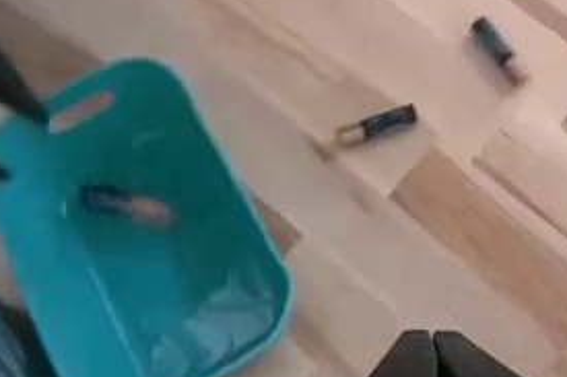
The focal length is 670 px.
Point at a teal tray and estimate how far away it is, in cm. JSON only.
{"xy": [159, 303], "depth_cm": 34.4}
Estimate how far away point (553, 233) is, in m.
0.345
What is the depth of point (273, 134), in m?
0.366
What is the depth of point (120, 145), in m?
0.350
